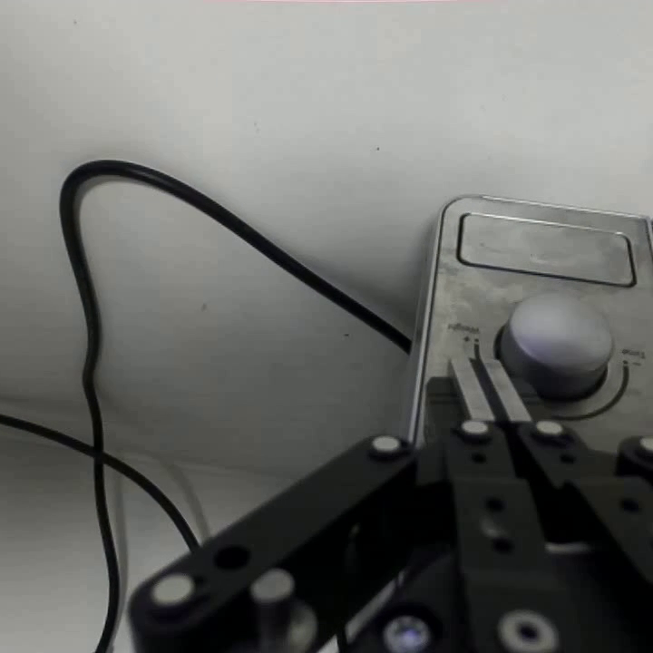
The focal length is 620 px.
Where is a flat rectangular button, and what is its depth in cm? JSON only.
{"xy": [545, 248], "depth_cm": 21.8}
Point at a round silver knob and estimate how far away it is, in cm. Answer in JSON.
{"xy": [560, 340], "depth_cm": 17.7}
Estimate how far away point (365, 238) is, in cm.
28.3
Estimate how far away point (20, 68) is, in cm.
24.6
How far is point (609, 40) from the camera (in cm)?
20.1
